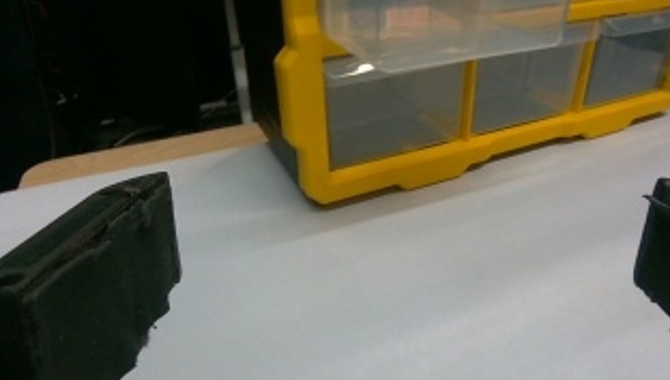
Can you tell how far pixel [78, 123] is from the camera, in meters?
1.616 m

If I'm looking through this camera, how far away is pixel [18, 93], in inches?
46.8 in

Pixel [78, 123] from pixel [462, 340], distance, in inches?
66.7 in

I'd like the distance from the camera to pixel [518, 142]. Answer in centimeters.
38.1 cm

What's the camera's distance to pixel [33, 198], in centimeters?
37.0 cm

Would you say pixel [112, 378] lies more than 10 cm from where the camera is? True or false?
false

